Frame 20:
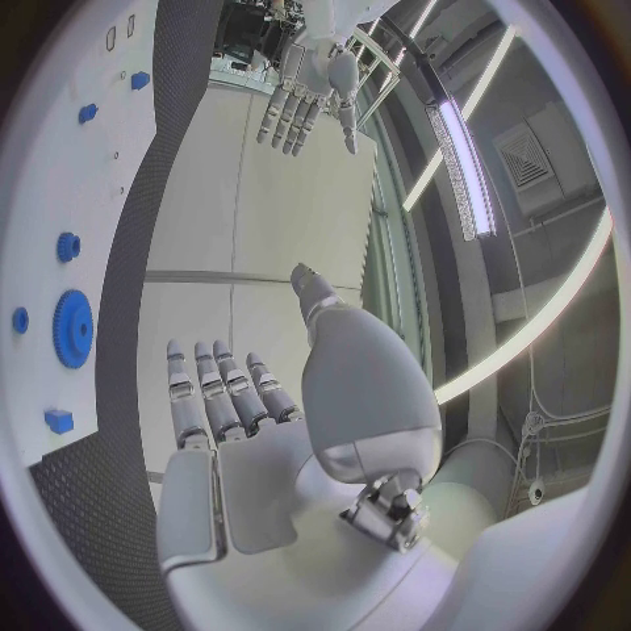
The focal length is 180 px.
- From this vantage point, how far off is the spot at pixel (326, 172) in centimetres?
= 100.6
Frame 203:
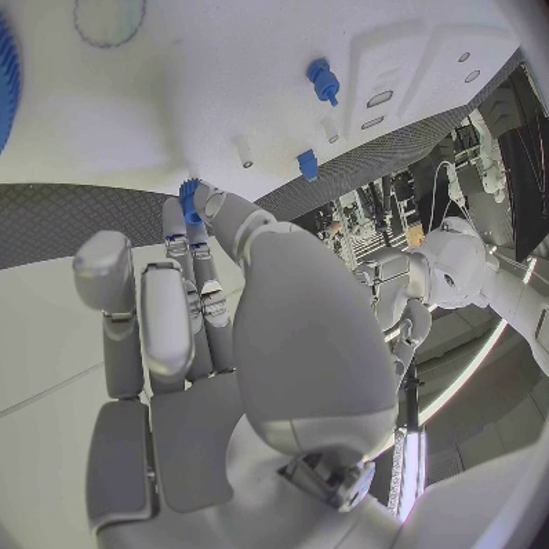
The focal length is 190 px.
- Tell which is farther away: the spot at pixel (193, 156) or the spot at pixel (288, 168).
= spot at pixel (288, 168)
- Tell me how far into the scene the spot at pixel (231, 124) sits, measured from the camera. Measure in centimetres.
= 10.3
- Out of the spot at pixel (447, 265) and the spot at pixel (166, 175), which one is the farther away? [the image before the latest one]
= spot at pixel (447, 265)
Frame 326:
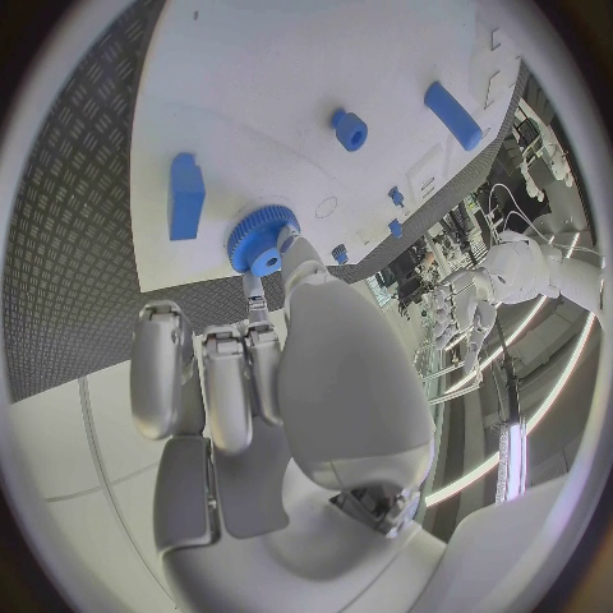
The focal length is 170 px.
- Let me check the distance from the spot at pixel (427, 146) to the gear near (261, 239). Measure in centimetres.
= 18.6
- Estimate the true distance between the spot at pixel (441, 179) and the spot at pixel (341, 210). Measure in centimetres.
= 20.8
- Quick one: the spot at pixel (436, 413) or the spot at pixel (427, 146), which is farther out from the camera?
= spot at pixel (436, 413)
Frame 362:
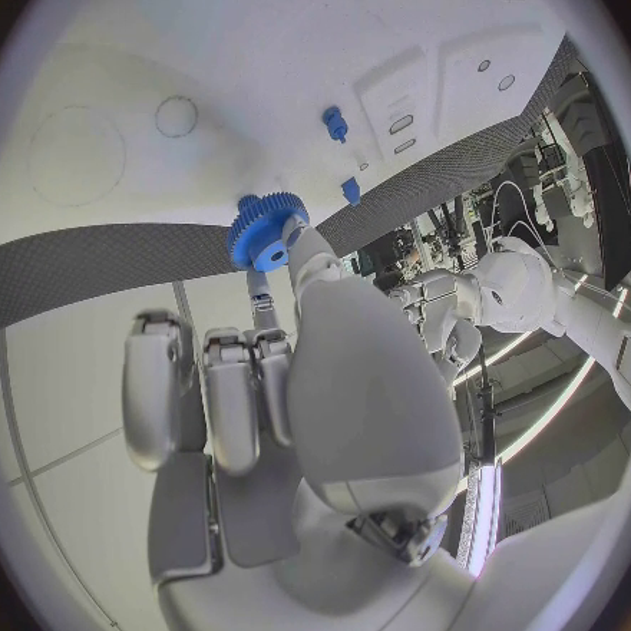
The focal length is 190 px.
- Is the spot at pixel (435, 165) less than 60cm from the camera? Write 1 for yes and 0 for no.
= 1
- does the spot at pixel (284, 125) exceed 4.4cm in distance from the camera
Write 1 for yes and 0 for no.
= 1
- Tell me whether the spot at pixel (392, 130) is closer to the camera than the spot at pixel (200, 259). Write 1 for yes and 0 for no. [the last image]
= 1
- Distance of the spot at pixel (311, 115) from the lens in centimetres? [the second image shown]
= 12.6
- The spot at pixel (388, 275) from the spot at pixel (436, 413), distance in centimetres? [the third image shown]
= 209.3
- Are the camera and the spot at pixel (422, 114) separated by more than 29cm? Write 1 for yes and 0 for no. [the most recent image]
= 0
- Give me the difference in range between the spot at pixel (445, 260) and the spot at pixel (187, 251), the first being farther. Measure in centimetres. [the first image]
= 89.1
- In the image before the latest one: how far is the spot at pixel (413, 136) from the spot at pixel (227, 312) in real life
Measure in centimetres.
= 28.1
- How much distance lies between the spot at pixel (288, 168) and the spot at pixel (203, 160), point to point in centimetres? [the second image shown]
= 12.0
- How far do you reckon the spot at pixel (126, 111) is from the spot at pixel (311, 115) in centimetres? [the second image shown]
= 12.7
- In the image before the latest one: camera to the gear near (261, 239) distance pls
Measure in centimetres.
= 11.7
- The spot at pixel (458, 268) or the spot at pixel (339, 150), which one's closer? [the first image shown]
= spot at pixel (339, 150)
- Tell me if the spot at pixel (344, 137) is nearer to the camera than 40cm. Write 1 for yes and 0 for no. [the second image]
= 1
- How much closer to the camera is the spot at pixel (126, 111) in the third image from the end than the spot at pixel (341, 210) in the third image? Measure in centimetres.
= 11.0
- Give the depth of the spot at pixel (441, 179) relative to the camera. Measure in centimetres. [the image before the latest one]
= 19.7
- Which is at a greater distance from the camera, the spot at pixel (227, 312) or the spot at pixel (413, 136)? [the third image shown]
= spot at pixel (227, 312)
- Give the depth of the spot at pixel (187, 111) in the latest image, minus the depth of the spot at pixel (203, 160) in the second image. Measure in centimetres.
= -6.1
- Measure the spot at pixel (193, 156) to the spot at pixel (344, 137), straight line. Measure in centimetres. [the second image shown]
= 16.0
